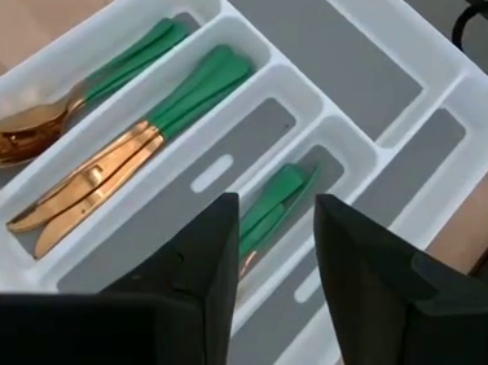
If you guide a person facing the camera toward the spoon at [9, 144] by clock directions, with 12 straight ahead, is it closer to 3 o'clock or 9 o'clock?
Answer: 3 o'clock
If I tell a helper to swap the teal handle at [124, 69] with the spoon at [9, 144], in which direction would they carry the spoon at [9, 144] across the image, left or right?
Answer: right
